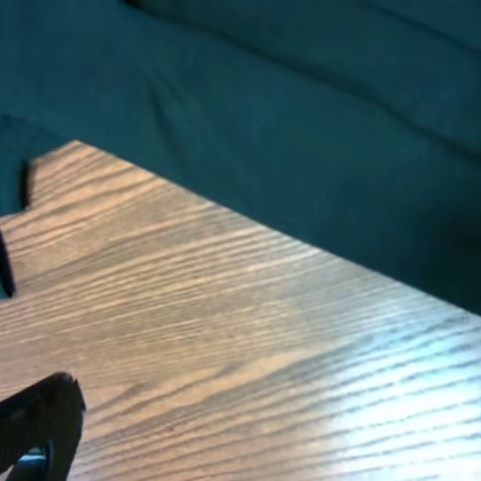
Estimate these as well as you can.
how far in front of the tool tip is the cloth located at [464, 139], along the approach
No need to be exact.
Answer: In the gripper's forward direction, the gap from the tips to the cloth located at [464, 139] measures 5 inches.
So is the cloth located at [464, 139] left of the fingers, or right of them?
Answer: In the photo, the cloth located at [464, 139] is found to the right of the gripper.
